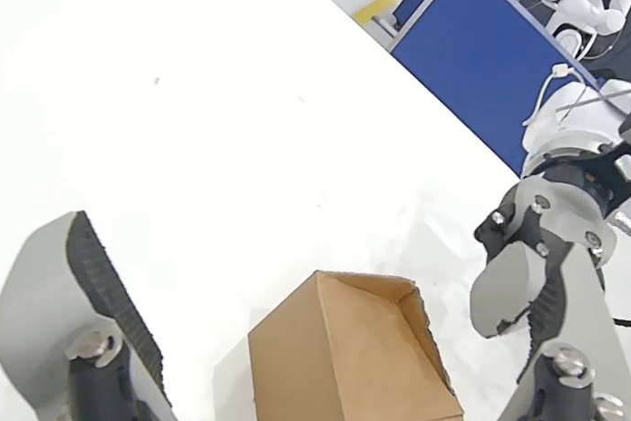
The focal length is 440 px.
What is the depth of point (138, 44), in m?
0.362
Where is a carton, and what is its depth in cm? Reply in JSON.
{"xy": [334, 375], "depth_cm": 19.7}
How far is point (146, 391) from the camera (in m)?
0.074
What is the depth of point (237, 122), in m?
0.383
